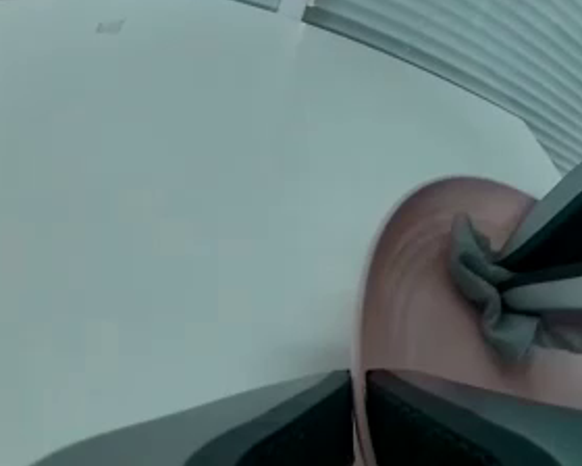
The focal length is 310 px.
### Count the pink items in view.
Just one.

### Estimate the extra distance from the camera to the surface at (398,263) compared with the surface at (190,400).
37 mm

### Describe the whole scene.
A gripper at the bottom of the view holds the rim of a pink dish over a pale, mostly bare surface. At the right, another set of jaws holds a crumpled grey cloth against the inside of the dish. A pale ridged surface shows in the top right corner.

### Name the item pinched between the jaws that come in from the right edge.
It is a crumpled grey cloth.

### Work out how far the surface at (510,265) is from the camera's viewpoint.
142 mm

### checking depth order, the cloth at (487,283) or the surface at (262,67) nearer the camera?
the cloth at (487,283)

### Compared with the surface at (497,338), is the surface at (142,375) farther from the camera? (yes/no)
no

